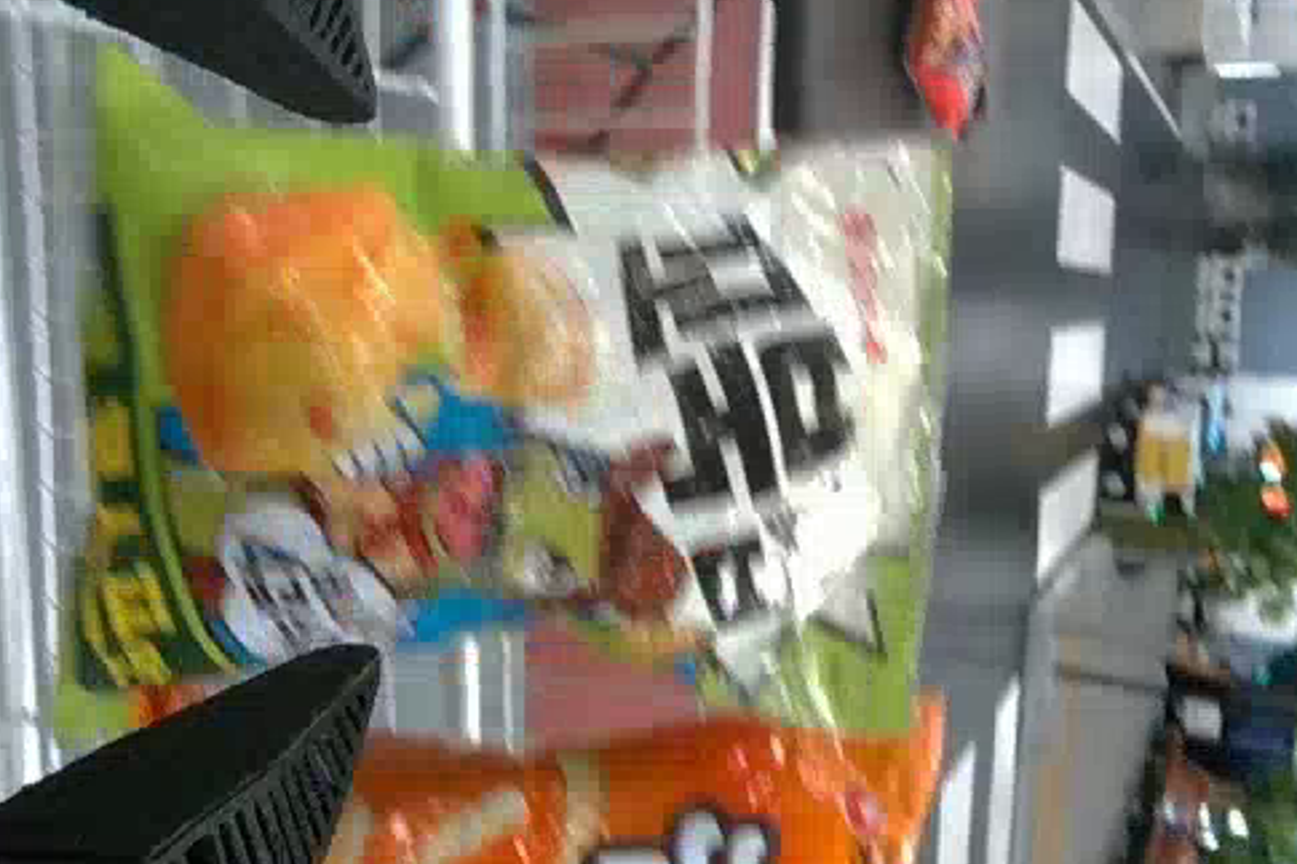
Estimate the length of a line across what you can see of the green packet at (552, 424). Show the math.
True span ≈ 20.9 cm
Opposite edges: (88, 395), (936, 448)
Span in pixels = √((936 - 88)² + (448 - 395)²) = 850 px
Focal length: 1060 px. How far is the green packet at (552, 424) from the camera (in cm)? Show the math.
Depth = focal length · true span / span in pixels = 1060 · 20.9 / 850 = 26.1 cm
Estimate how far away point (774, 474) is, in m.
0.269
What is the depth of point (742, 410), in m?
0.267
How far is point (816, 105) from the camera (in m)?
1.057
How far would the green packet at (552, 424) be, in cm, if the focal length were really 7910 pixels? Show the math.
Depth = focal length · true span / span in pixels = 7910 · 20.9 / 850 = 194.5 cm
